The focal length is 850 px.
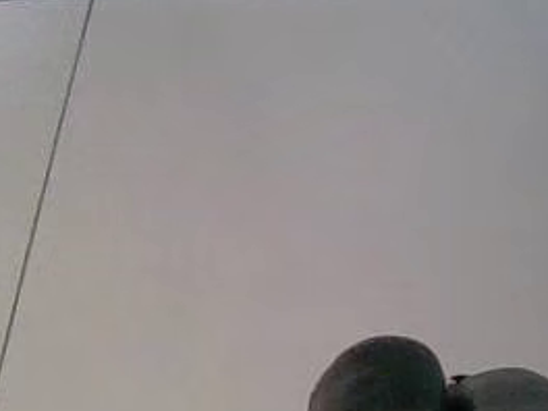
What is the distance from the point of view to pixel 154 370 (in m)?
0.782

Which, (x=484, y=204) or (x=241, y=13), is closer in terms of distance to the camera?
(x=484, y=204)

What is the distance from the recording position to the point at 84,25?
995mm

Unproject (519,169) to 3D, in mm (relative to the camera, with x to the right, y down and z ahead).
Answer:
(230, -34, 784)

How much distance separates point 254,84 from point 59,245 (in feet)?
0.844

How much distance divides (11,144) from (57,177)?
75 millimetres

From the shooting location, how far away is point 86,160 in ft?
2.986

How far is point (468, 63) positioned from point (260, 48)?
0.218 m

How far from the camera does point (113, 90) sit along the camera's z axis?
37.11 inches

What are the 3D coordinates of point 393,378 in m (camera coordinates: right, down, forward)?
(0.012, 0.017, 0.083)

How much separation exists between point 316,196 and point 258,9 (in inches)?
9.40

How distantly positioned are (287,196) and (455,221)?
166 mm

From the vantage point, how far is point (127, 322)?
81.2 cm

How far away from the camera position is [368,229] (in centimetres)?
79.4

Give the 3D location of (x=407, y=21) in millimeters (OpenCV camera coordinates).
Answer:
(138, -187, 887)

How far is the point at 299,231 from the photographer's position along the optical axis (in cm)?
81.0

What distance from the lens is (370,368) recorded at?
0.087m

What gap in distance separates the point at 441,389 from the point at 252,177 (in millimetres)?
766

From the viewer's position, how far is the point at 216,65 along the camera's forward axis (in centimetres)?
92.1
